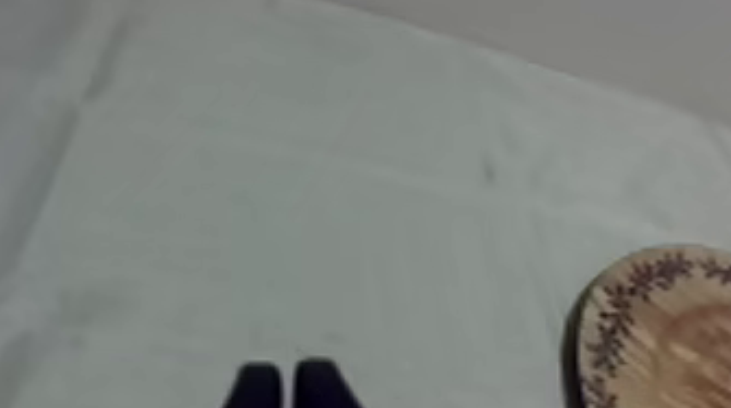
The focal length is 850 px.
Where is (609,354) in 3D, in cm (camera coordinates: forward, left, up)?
(44.5, -13.5, -8.1)

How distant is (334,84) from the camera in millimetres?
578

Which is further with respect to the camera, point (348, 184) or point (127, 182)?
point (348, 184)

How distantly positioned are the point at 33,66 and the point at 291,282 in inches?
8.46

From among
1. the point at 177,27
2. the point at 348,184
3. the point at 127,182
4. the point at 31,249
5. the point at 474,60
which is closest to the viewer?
the point at 31,249

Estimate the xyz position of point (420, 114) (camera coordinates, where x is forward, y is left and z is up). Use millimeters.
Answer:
(582, -38, 62)

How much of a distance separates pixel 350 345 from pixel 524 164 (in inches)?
9.34

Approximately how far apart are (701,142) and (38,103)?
556 mm

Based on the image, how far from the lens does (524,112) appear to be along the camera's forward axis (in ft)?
2.100

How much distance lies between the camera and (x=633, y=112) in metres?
0.711

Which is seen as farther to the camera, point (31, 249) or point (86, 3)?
point (86, 3)

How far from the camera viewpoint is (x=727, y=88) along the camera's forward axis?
2.433 feet

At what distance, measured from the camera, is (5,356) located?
0.321m

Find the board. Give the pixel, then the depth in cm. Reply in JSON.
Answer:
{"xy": [679, 374], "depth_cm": 46.1}

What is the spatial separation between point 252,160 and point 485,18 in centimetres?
30.0

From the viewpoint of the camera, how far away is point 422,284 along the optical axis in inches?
17.75

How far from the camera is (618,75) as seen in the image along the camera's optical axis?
28.73 inches

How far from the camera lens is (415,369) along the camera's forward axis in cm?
40.3
